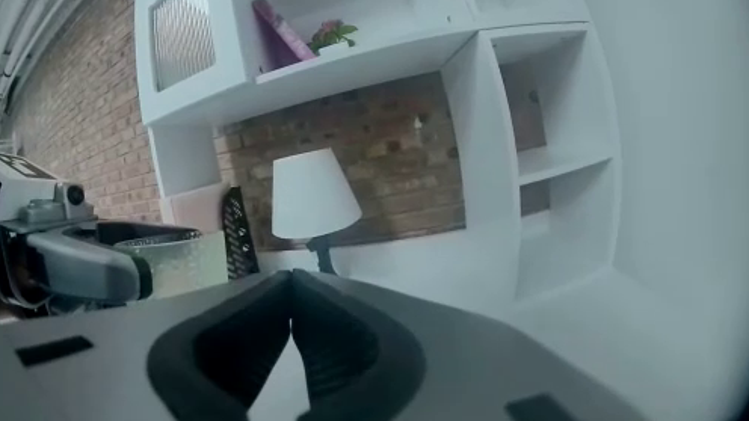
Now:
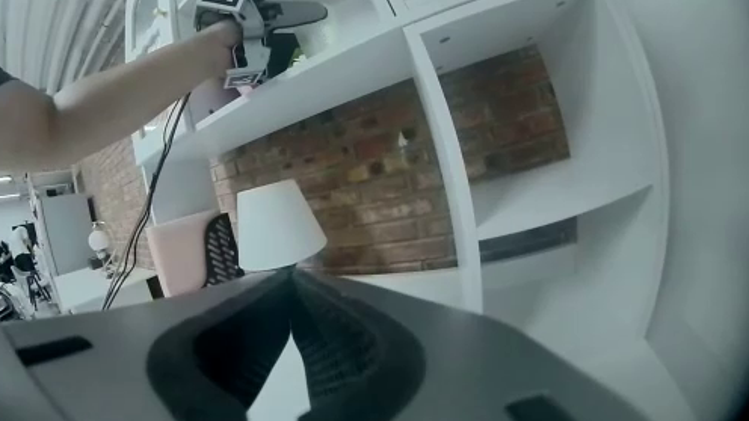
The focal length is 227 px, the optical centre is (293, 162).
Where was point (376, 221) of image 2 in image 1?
[390, 193]
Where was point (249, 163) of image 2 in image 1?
[259, 136]
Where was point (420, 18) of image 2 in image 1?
[493, 27]
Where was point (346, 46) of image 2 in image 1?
[435, 33]
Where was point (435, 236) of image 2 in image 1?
[440, 206]
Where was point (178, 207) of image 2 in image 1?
[184, 178]
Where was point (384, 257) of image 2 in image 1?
[394, 226]
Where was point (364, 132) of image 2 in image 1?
[384, 113]
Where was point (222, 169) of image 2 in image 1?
[224, 142]
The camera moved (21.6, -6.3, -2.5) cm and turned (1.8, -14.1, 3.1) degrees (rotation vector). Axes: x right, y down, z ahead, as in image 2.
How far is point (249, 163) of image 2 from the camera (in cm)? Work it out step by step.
In image 1: (259, 136)
Lens distortion: small
Without the rotation = (259, 136) rotated by (-1.8, 14.1, -3.1) degrees = (314, 144)
Parallax in x = 314 - 249 = 65 px
Pixels from centre = 314 - 293 = 21 px
Depth = (focal length · move right - pixels from centre · move ahead) / parallax = (227 · 21.6 - 21 · (-2.5)) / 65 = (4903.2 - (-52.5)) / 65 = 4955.7 / 65 = 76.2 cm
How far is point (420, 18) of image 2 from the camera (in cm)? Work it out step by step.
In image 1: (493, 27)
Lens distortion: too large to triangulate
Depth by eye ≈ 21.8 cm
